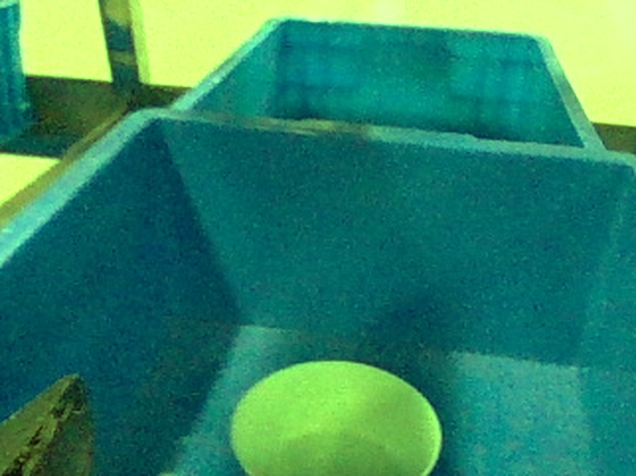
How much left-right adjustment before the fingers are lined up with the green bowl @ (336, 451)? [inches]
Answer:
To line the gripper up with the green bowl @ (336, 451), it needs to move 0.8 in left.
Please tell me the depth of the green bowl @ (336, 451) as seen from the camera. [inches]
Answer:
From the viewpoint of this photo, the green bowl @ (336, 451) is 19.6 in away.
